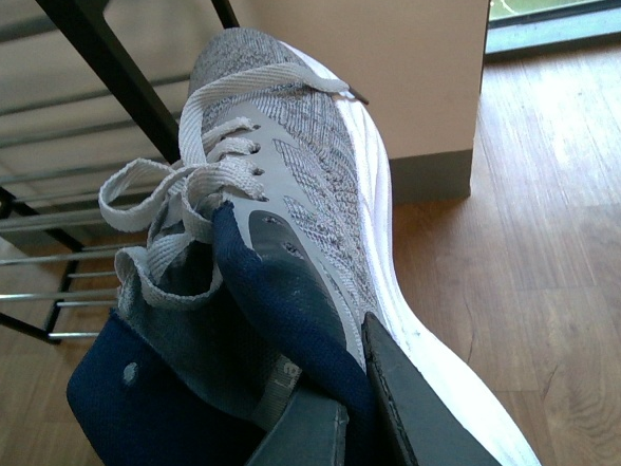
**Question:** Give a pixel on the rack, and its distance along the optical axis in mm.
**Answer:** (78, 37), 271 mm

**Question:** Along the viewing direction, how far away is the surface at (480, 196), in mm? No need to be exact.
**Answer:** 694 mm

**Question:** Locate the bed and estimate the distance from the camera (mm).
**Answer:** I'd need a view that shows the bed, and this one doesn't.

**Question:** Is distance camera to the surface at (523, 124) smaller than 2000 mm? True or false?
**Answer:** true

